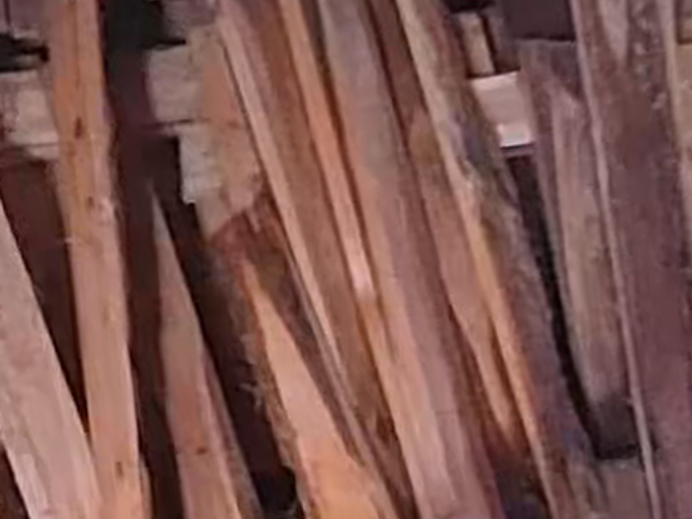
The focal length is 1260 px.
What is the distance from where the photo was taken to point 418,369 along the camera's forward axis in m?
0.86

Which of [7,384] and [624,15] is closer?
[7,384]

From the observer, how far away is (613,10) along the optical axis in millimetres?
942

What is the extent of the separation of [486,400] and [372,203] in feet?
0.52

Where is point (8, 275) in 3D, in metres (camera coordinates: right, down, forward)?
(-0.235, 0.010, 0.864)

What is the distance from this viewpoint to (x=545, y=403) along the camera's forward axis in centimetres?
87.6

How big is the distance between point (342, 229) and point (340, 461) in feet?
0.53

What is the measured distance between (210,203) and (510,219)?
0.719 ft

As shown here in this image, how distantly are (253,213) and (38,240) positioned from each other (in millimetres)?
169

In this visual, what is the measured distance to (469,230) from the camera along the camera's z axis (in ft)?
2.98

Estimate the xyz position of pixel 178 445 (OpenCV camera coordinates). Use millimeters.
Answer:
(-116, 129, 864)

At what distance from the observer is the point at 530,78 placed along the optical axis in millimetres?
970

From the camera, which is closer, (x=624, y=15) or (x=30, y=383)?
(x=30, y=383)

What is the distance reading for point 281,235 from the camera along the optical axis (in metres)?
0.88

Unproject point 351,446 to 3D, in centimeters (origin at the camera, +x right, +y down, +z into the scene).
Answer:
(0.4, 12.4, 83.8)

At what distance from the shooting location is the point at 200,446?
86.7 centimetres

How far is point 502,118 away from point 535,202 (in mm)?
68

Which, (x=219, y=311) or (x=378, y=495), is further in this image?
(x=219, y=311)

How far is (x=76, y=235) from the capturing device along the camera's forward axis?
87.5 cm

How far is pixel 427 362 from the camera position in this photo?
85.9 cm

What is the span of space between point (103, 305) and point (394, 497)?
0.772 ft
